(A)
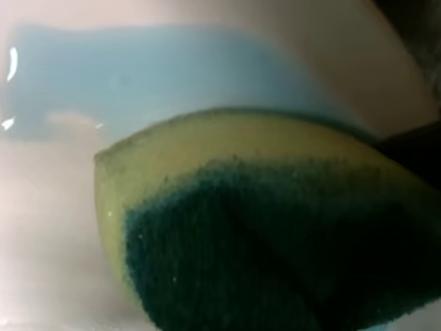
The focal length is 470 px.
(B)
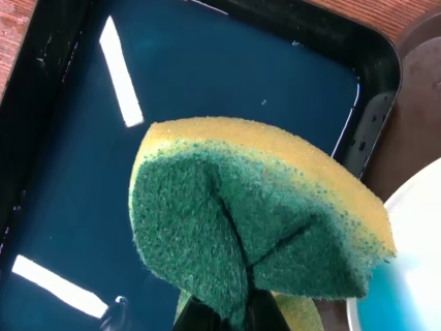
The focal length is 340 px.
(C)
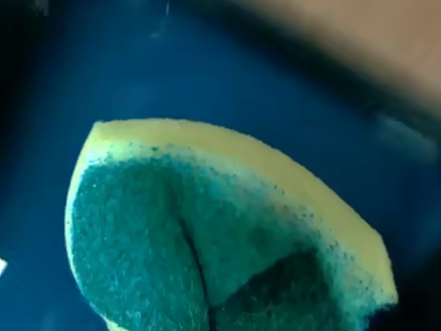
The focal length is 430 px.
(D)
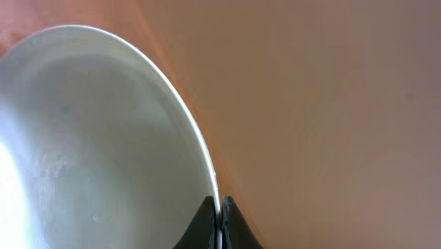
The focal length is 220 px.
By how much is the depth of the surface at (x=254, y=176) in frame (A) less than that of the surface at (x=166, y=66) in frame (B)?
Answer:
5.3 inches
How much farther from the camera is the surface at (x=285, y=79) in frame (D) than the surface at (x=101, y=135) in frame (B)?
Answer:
10.5 inches
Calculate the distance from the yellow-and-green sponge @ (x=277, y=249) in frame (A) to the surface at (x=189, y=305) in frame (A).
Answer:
approx. 0.6 inches
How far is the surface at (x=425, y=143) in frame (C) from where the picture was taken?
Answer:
approx. 6.7 inches
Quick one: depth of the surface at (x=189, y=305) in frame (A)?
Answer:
approx. 3.0 inches
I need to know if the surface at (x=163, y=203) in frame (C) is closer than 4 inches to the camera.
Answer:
yes
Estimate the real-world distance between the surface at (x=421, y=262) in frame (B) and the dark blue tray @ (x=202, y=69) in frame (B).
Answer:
approx. 7.2 inches
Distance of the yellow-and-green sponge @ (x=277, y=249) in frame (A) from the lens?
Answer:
approx. 3.0 inches
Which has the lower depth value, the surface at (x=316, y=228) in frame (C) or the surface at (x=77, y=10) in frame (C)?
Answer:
the surface at (x=316, y=228) in frame (C)
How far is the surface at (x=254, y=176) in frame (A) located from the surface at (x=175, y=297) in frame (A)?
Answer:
approx. 0.9 inches
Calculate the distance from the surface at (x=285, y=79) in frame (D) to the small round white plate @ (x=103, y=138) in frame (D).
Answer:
approx. 16.0 inches
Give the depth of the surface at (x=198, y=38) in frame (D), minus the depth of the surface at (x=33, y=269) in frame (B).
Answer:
11.4 inches
